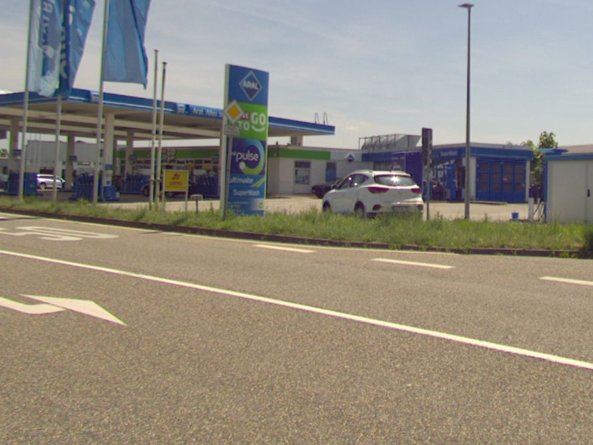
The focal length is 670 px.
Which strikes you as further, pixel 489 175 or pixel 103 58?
pixel 489 175

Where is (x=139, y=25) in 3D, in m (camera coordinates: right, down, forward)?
(-4.88, -6.01, 21.69)

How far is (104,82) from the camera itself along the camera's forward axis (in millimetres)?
21669

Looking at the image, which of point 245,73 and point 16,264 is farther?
point 245,73

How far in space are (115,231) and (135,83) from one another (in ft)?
20.6

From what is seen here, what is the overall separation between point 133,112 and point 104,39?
1726 cm

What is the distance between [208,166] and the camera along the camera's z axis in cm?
5903

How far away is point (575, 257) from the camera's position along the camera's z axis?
37.9 feet

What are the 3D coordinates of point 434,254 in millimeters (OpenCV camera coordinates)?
(2520, 575, 12126)

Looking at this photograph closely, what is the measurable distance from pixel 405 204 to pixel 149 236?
670cm

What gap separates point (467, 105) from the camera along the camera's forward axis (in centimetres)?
1827

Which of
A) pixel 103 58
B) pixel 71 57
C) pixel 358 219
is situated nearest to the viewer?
pixel 358 219

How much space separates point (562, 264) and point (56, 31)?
791 inches

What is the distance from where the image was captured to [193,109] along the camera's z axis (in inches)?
1616

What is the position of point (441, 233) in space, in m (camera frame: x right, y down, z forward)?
(2.96, 0.23, 13.58)

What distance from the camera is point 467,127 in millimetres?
18327

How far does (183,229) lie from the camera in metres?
15.8

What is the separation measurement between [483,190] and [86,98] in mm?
28309

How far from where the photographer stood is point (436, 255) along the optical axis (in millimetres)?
11923

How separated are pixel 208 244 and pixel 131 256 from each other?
2.33 meters

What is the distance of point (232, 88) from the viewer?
16.6m

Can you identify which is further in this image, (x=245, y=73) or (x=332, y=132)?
(x=332, y=132)

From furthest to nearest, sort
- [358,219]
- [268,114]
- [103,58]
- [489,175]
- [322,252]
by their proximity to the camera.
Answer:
[489,175]
[103,58]
[268,114]
[358,219]
[322,252]
